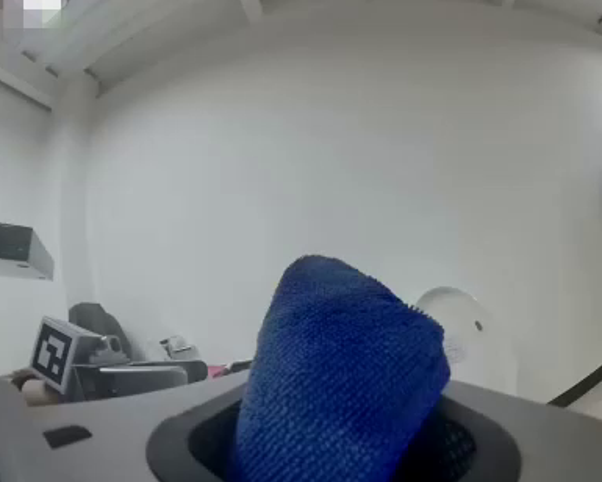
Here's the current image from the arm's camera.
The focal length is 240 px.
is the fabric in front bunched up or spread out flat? Bunched up
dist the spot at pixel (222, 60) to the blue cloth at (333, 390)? about 1.47 meters
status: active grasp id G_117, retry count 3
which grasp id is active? The active grasp id is G_117.
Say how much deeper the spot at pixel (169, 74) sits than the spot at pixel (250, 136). about 0.15 meters
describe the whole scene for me A bunched blue cloth sits in a black-rimmed opening on a grey surface in the foreground. To the left there's some clutter, including a boxy item with a black and white square marker. A tall white wall fills most of the background, with beams visible at the ceiling.
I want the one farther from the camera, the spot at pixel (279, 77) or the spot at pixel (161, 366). the spot at pixel (279, 77)
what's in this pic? A blue textured cloth sticks up from a dark-rimmed opening in a grey surface, with a plain white wall behind it.
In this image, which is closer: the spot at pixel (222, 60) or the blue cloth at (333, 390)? the blue cloth at (333, 390)
